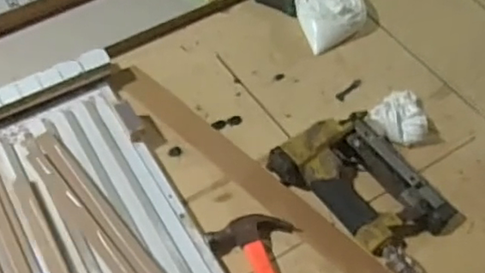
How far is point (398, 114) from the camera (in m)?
0.759
